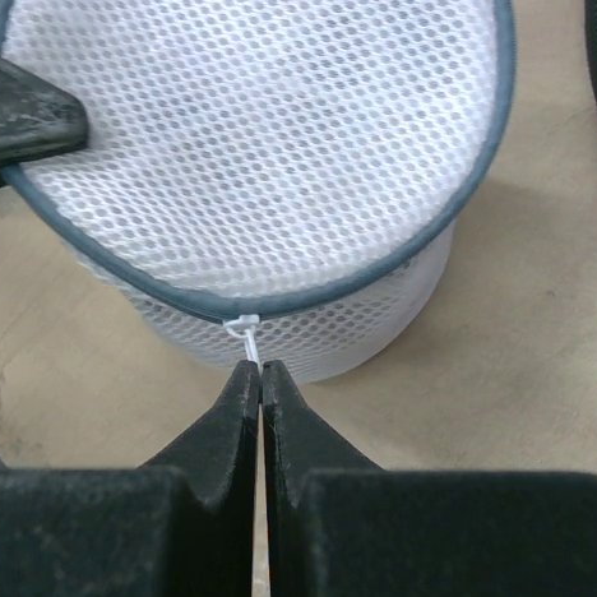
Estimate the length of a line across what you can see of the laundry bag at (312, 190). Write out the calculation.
Physical size ≈ 13.2 cm
Edge pixels: (17, 190), (473, 190)
Size in the image = 473 − 17 = 456 px
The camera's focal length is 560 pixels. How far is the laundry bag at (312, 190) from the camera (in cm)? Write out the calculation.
Distance from the camera = focal length × physical size / size in the image = 560 × 13.2 / 456 = 16.2 cm
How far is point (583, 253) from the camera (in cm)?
22.4
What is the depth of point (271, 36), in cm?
17.6
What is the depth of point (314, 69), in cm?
17.3
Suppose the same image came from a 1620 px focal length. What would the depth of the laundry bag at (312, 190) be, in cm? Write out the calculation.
Distance from the camera = focal length × physical size / size in the image = 1620 × 13.2 / 456 = 46.9 cm
